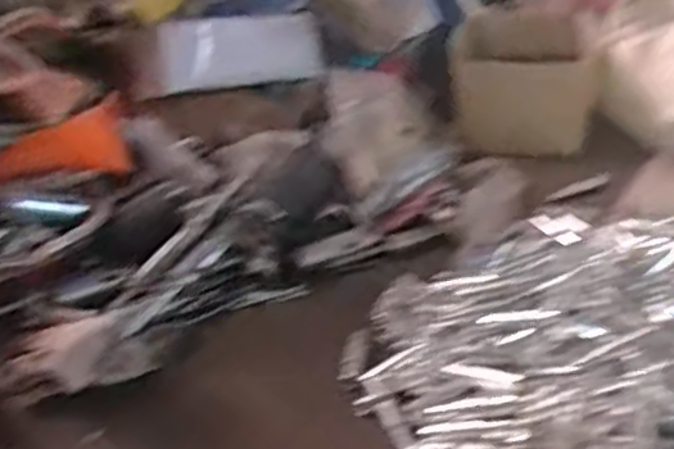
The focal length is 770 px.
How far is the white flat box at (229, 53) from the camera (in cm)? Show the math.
Edge pixels: (155, 61), (320, 43)
Actual size ≈ 16.0 cm
Size in pixels = √((320 − 155)² + (61 − 43)²) = 166 px
Distance from the camera = focal length × actual size ÷ size in pixels = 770 × 16.0 ÷ 166 = 74.2 cm
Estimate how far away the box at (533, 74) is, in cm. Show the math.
Edge pixels: (449, 73), (600, 73)
Actual size ≈ 16.8 cm
Size in pixels = 600 − 449 = 151 px
Distance from the camera = focal length × actual size ÷ size in pixels = 770 × 16.8 ÷ 151 = 85.7 cm
